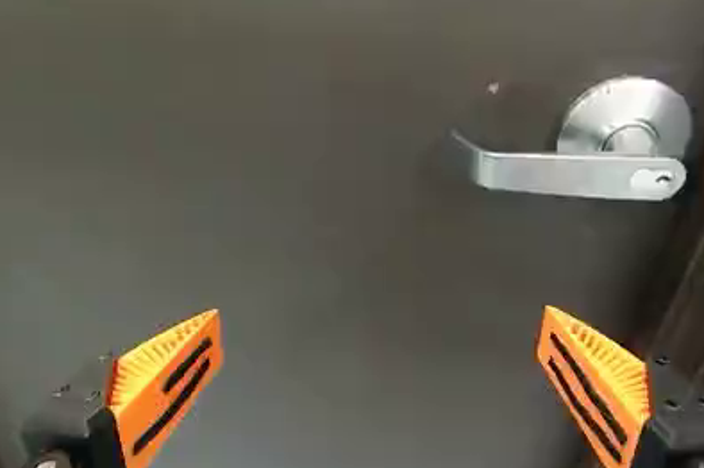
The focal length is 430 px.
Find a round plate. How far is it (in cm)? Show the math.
Position in the image: (624, 102)
Edges: (566, 113), (689, 119)
Span in the image = √((689 - 566)² + (119 - 113)²) = 123 px
Physical span ≈ 7.9 cm
Depth = focal length · physical span / span in the image = 430 · 7.9 / 123 = 27.6 cm
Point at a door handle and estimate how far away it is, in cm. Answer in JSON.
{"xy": [624, 138], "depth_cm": 28.2}
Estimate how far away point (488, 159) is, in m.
0.261
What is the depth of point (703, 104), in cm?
28.0
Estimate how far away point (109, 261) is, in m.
0.424
